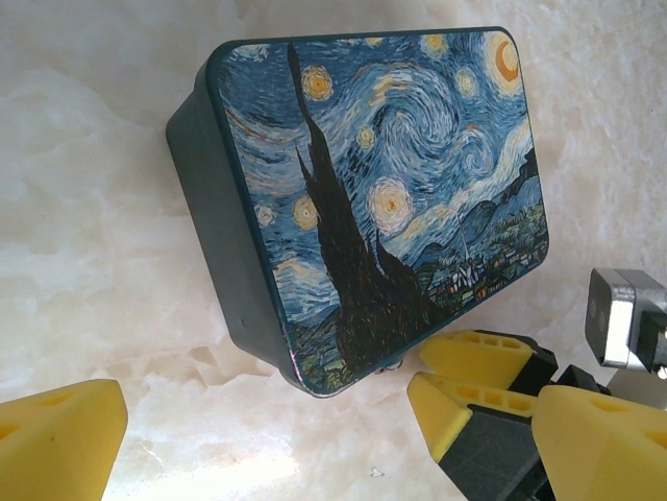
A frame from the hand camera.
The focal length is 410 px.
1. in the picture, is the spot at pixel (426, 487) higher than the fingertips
No
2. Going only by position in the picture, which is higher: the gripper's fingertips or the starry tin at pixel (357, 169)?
The starry tin at pixel (357, 169)
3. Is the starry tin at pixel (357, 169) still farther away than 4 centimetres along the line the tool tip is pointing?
Yes
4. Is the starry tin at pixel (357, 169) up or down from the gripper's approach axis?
Up
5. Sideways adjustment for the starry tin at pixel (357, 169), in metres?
0.011 metres to the right
